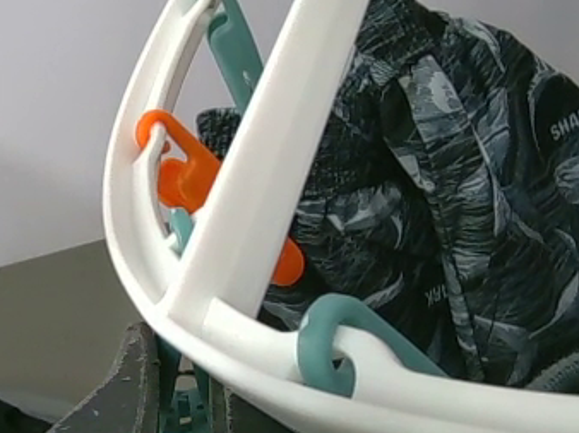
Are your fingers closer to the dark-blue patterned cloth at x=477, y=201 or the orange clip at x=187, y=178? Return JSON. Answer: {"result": "orange clip"}
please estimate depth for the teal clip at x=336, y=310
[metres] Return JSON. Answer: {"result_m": 0.116}
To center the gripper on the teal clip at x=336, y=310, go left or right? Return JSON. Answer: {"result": "right"}
